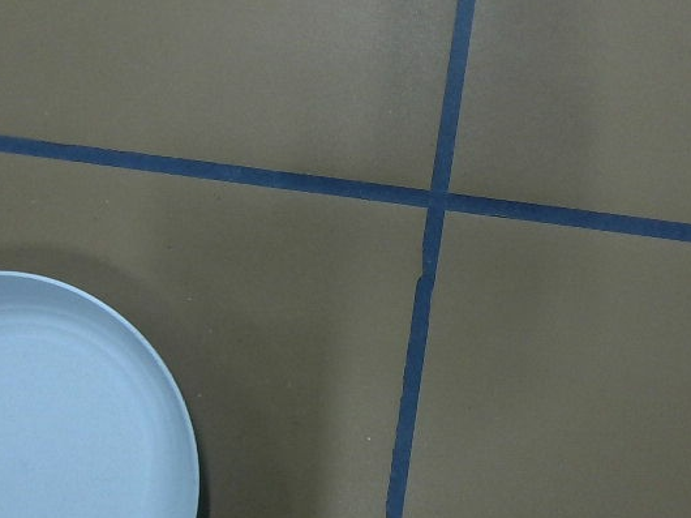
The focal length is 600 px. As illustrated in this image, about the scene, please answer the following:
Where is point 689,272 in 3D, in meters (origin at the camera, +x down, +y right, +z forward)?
(0.007, 0.193, 0.337)

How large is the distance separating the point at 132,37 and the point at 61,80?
1.97 inches

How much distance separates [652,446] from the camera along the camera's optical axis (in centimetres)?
33.8

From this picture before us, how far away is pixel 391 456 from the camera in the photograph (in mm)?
348

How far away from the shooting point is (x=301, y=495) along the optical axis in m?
0.352

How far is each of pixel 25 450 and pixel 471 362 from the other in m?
0.267

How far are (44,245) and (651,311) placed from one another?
1.168ft

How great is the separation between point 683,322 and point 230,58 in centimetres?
30.1

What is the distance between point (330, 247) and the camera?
0.351m

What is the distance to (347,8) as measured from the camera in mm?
351

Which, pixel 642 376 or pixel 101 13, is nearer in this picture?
pixel 642 376

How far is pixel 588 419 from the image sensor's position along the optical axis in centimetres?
34.0

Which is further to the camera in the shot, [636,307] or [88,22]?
[88,22]

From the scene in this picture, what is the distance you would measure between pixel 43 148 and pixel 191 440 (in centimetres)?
19.5

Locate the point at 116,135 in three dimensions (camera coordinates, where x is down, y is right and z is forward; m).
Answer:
(-0.074, -0.136, 0.361)

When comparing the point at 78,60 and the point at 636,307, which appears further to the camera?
the point at 78,60

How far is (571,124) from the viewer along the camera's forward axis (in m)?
0.342

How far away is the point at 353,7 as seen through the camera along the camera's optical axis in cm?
35.1

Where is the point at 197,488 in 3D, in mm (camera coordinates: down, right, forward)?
(127, -82, 334)

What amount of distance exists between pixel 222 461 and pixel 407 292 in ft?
0.483

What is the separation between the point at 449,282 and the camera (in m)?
0.346
